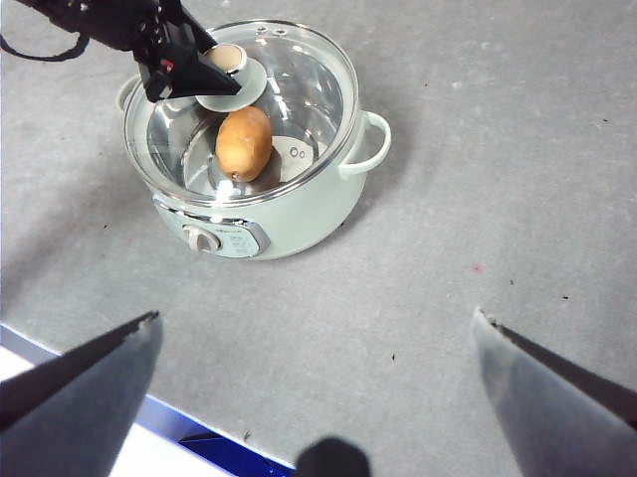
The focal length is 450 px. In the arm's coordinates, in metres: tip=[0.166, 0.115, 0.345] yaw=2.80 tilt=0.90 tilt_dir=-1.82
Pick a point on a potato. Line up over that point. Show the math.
Potato: pixel (244, 144)
Going straight down, the gripper lands at: (361, 442)
Offset right in the picture ≈ -0.108 m
Offset up in the picture ≈ 0.271 m
Picture right, in the arm's axes = (cos(yaw), sin(yaw)) = (cos(2.80), sin(2.80)) = (-0.942, 0.335)
Picture up, in the arm's axes = (-sin(yaw), cos(yaw)) = (-0.335, -0.942)
Move = offset right × picture right + offset up × picture up = -0.108 × (-0.942, 0.335) + 0.271 × (-0.335, -0.942) = (0.011, -0.291) m
Goal = tip + move = (0.166, 0.115) + (0.011, -0.291) = (0.177, -0.176) m
Length of the move = √(0.011² + (-0.291)²) = 0.291 m
Lined up to begin with (within 0.02 m)? 0.291 ≥ 0.02, so no
